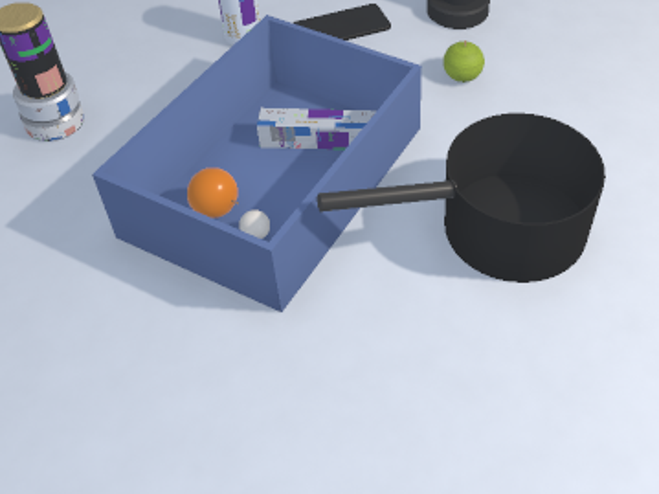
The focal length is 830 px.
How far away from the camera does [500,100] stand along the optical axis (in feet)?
4.20

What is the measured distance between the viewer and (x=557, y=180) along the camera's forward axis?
1140 mm

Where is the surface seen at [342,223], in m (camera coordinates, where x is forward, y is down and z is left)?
(1.112, -0.032, -0.017)

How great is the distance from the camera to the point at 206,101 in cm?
118.4

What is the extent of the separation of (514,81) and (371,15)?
11.35 inches

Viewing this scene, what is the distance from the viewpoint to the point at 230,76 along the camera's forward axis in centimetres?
121.1

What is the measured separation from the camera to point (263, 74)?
4.225 feet

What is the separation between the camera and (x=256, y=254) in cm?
97.8

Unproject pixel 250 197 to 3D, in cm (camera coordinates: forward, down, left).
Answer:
(117.1, -7.0, 10.8)

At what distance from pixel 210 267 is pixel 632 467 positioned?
548 millimetres

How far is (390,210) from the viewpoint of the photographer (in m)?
1.15

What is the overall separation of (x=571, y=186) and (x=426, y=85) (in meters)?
0.32

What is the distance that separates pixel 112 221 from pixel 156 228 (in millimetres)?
83

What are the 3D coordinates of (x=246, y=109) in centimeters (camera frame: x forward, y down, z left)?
(128.5, -21.1, 12.6)

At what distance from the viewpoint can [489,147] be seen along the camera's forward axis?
1.12 metres

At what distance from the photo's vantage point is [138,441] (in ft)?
3.12
